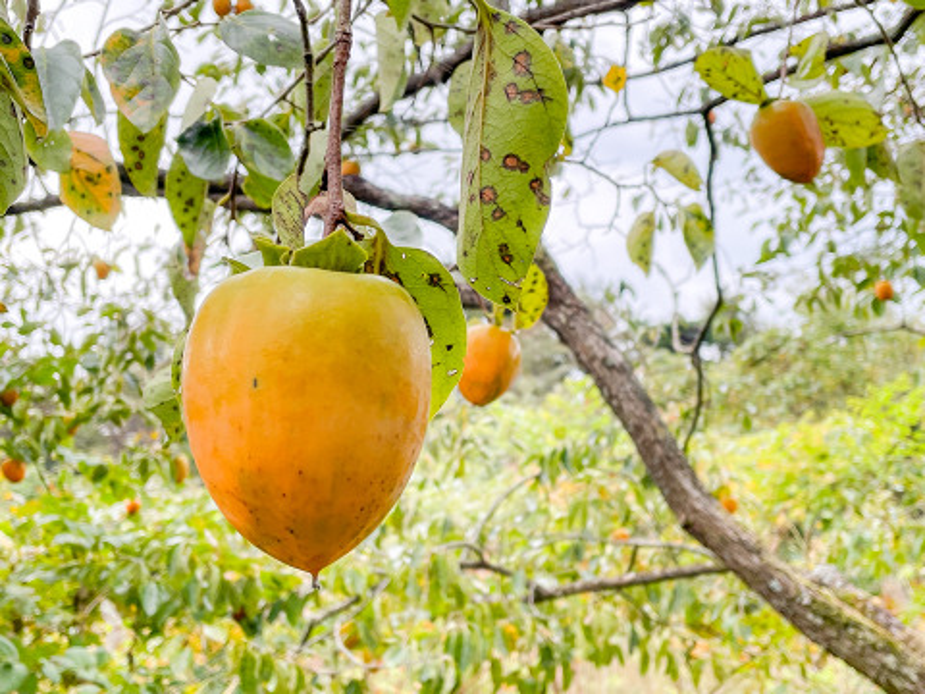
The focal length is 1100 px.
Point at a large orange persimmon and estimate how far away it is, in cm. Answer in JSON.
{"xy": [307, 405], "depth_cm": 29.4}
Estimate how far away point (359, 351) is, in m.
0.300
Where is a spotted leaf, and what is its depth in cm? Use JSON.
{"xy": [428, 303], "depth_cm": 35.6}
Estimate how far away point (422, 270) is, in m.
0.347
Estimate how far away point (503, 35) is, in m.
0.338
